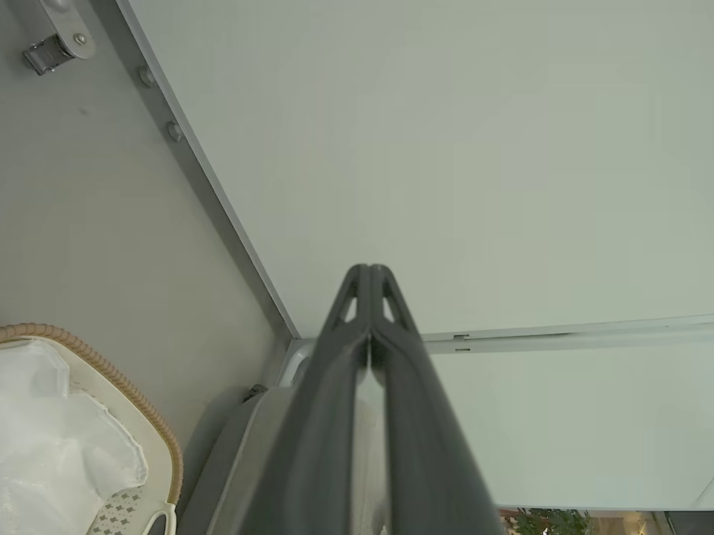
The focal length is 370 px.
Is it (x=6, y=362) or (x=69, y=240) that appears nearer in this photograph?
(x=6, y=362)

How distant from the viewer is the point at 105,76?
1.795ft

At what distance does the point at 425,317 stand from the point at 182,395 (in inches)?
20.13

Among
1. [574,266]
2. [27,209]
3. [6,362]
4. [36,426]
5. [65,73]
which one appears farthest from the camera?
[574,266]

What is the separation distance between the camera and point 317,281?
80.6 cm

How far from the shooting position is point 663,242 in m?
0.612

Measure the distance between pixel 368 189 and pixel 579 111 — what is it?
33.7cm

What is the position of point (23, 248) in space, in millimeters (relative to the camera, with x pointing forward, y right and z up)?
(428, -403, 23)

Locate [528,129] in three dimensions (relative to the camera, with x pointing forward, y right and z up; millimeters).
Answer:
(530, 257, 206)

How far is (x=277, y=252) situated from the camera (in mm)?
767

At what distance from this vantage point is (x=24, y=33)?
436mm

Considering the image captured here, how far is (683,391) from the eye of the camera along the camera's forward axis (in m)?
0.856

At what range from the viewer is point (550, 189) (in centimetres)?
58.5

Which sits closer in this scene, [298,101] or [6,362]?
[6,362]

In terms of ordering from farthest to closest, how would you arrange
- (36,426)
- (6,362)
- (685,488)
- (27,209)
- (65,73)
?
(685,488)
(65,73)
(27,209)
(36,426)
(6,362)

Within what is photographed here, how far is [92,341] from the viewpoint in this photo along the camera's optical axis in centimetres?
50.1

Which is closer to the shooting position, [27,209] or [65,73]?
[27,209]

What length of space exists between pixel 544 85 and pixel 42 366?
2.213 ft

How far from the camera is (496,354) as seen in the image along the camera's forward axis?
0.873 m

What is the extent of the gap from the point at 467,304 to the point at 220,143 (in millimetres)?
582

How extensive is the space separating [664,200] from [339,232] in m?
0.547

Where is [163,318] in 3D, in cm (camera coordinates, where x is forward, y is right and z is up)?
(62.5, -32.9, -8.7)

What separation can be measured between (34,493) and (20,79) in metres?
0.487
